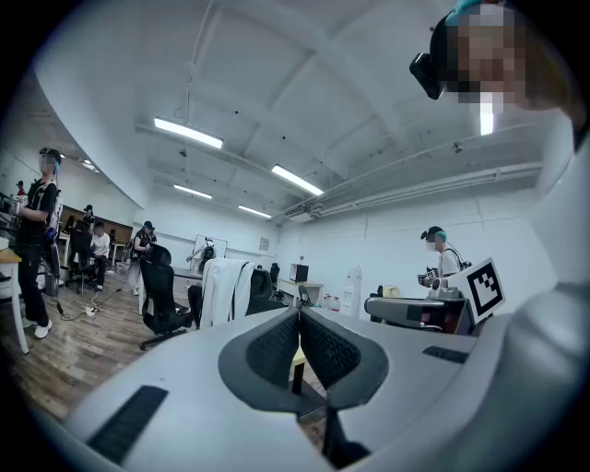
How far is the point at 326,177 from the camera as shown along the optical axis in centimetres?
392.7

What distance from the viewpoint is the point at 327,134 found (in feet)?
8.50

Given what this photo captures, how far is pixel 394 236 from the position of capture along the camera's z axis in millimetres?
2925

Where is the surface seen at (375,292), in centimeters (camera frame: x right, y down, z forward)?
(191.1, 136.2, 295.1)

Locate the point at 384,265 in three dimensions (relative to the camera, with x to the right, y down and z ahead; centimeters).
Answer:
(211.3, 68.8, 295.7)

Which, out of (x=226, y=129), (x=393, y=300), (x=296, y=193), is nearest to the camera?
(x=393, y=300)

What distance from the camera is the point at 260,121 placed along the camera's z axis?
7.819ft

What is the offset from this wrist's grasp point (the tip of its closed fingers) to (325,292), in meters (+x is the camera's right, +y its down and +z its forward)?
(0.915, 1.705, 3.986)

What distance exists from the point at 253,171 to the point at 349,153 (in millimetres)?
2619

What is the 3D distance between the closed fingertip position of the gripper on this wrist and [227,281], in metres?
0.55

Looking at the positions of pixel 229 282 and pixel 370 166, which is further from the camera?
pixel 370 166

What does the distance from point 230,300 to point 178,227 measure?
5871 millimetres

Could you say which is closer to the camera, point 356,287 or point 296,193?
point 356,287

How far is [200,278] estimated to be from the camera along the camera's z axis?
6.830ft

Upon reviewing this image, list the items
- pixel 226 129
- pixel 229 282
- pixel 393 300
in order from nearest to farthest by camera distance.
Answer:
1. pixel 393 300
2. pixel 229 282
3. pixel 226 129

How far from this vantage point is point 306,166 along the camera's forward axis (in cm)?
360.8

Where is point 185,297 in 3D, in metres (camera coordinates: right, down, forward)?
(-2.885, 1.602, 2.909)

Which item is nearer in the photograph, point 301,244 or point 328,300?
point 328,300

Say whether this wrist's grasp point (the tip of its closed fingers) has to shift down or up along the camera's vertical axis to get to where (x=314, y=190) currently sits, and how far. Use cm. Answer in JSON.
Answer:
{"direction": "up", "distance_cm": 111.8}

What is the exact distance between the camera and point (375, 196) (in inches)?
111.06

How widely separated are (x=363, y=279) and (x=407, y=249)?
1290 millimetres

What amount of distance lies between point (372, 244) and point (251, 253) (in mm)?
5005

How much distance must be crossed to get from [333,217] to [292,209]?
1.67 meters

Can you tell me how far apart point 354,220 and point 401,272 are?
1.90 m

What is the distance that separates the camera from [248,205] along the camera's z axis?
5.46 metres

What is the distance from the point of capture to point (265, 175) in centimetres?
385.9

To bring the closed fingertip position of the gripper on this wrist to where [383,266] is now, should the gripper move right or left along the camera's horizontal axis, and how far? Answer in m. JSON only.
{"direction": "right", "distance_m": 2.086}
